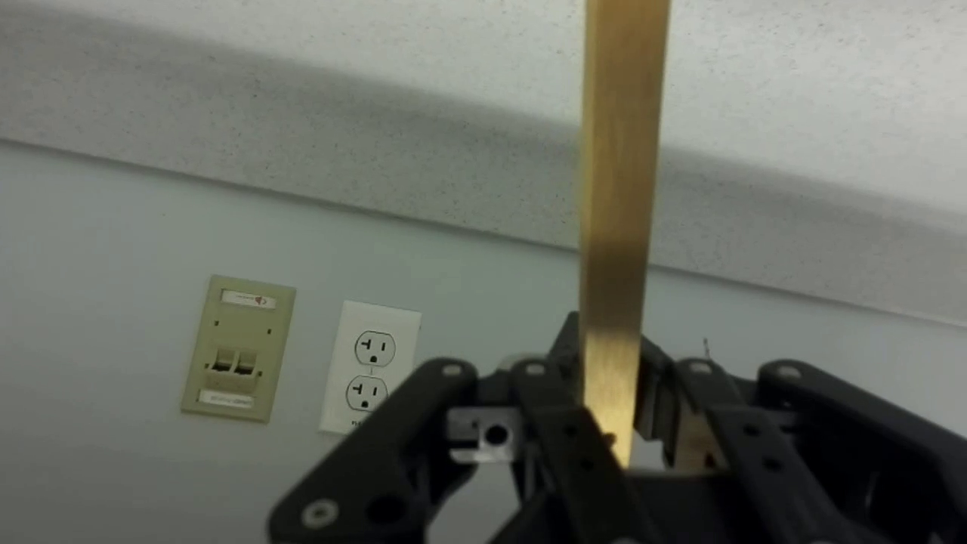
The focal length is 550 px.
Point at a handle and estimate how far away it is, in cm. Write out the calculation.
Position in the image: (619, 174)
Endpoints: (579, 229), (650, 234)
Size in pixels = √((650 - 579)² + (234 - 229)²) = 71 px
Physical size ≈ 1.6 cm
Depth = focal length × physical size / size in pixels = 550 × 1.6 / 71 = 12.4 cm
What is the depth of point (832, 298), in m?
0.554
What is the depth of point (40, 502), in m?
0.424
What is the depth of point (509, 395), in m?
0.122
